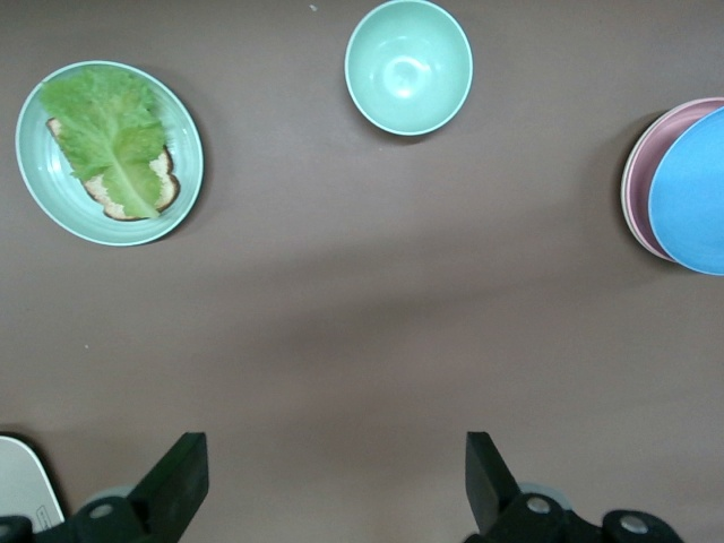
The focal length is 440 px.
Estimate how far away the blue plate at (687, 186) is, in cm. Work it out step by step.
Real size ~ 15.6 cm
Edges: (686, 131), (686, 266)
Size in the image = 266 - 131 = 135 px
Depth = focal length * real size / size in the image = 440 * 15.6 / 135 = 50.8 cm
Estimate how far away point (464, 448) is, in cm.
61.3
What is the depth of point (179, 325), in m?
0.555
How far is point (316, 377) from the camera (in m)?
0.578
